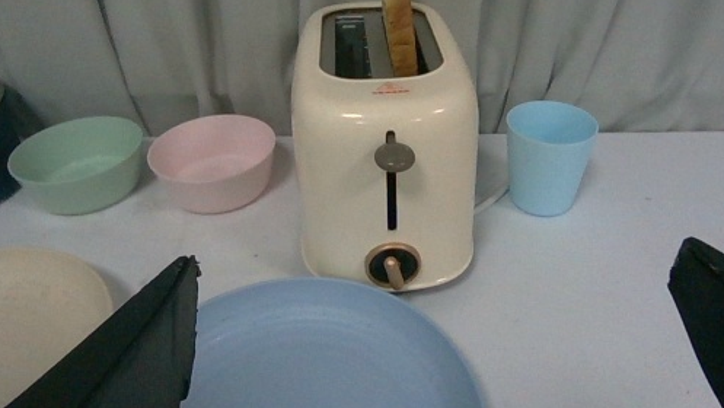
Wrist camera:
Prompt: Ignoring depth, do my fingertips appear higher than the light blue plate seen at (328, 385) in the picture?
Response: yes

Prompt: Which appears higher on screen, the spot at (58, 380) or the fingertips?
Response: the fingertips

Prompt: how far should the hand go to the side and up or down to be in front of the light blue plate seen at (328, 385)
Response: left: 1.2 in, then down: 10.0 in

